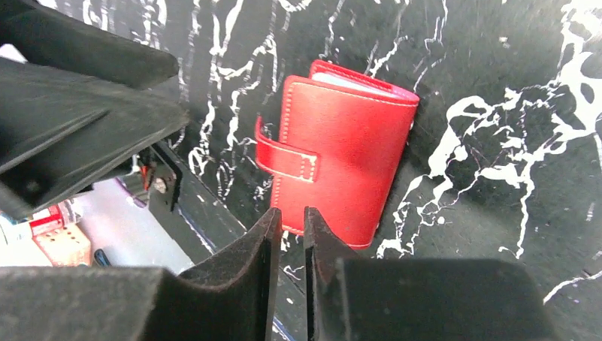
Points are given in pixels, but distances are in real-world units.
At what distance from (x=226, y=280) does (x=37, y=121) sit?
124 mm

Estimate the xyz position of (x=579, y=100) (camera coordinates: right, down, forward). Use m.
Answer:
(0.124, -0.031, 0.141)

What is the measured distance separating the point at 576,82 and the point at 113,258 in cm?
73.6

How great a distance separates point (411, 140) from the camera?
0.195m

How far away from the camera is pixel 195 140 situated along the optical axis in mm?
344

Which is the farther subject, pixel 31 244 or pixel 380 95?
pixel 31 244

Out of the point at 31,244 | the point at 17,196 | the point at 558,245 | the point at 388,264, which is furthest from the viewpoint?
the point at 31,244

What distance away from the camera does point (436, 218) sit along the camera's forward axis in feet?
0.648

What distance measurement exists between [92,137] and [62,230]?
0.691 meters

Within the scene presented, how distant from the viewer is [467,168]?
0.179 meters

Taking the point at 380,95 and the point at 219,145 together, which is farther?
the point at 219,145

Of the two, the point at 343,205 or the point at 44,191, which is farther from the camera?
the point at 343,205

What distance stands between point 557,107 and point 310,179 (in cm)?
12.9

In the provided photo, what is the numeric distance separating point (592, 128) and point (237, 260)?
0.162m

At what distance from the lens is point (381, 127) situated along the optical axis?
0.180 meters

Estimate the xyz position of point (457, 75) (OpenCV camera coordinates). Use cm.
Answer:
(8.3, -5.0, 17.0)

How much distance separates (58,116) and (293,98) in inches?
4.29

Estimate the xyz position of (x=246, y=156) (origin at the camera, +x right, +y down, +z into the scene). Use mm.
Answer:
(-49, -12, 296)

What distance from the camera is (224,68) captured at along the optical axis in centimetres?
28.6

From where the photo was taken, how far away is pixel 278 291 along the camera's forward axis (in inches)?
12.82

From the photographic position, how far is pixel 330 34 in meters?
0.212

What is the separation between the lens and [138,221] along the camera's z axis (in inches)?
19.83

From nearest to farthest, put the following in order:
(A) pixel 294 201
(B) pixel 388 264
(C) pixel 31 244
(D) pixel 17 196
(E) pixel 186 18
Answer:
(B) pixel 388 264 → (D) pixel 17 196 → (A) pixel 294 201 → (E) pixel 186 18 → (C) pixel 31 244
